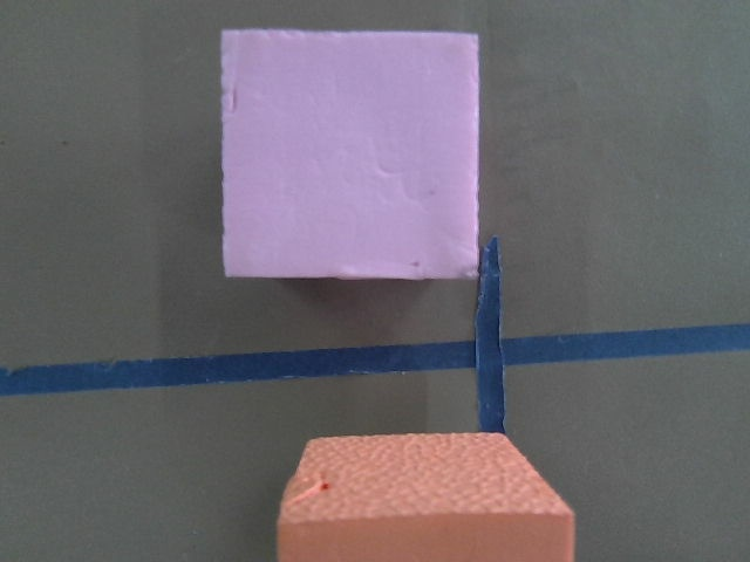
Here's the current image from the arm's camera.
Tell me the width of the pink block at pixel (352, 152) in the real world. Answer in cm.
I'd say 6.1 cm.
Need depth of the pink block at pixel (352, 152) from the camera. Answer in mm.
The pink block at pixel (352, 152) sits about 129 mm away.
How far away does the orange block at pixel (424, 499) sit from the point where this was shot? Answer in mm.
Looks like 113 mm.
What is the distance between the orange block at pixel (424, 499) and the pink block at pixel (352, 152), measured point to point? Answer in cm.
7.9 cm or so.
